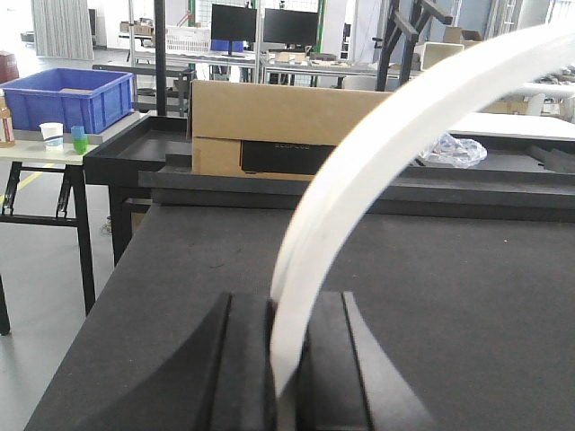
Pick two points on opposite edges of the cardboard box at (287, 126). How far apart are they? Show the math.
Actual size ≈ 20.8 cm
Edges: (284, 178), (290, 86)
Size in the image = sqrt((290 - 284)^2 + (178 - 86)^2) = 92 px
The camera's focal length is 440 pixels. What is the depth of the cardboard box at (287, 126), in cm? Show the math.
Depth = focal length * actual size / size in the image = 440 * 20.8 / 92 = 99.5 cm
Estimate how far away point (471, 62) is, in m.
0.079
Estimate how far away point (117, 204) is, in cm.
148.7
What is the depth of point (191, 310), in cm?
68.2
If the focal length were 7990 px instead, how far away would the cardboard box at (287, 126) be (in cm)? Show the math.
Depth = focal length * actual size / size in the image = 7990 * 20.8 / 92 = 1806.4 cm
